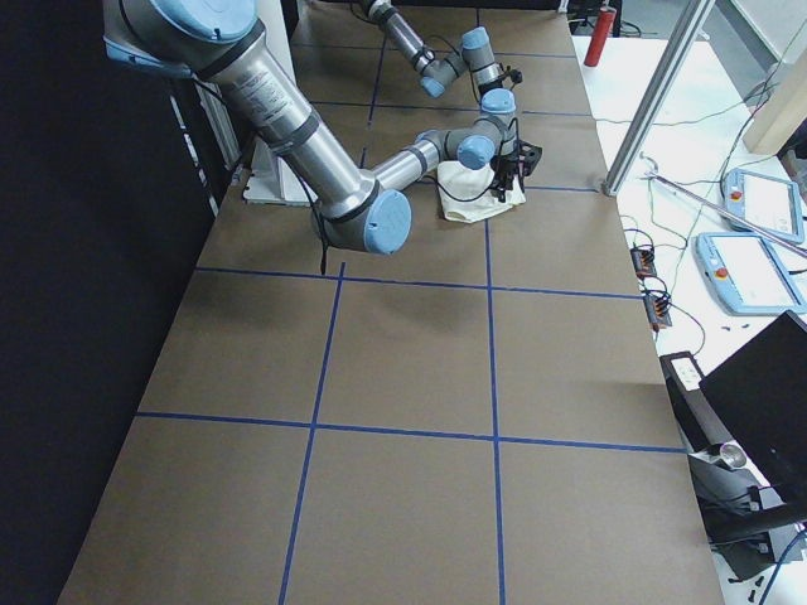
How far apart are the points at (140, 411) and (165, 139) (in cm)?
65.3
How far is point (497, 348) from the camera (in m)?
1.132
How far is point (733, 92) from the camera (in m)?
1.942
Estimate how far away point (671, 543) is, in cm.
88.8
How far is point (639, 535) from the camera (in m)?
0.897
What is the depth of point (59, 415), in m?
0.867
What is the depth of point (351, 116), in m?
1.661
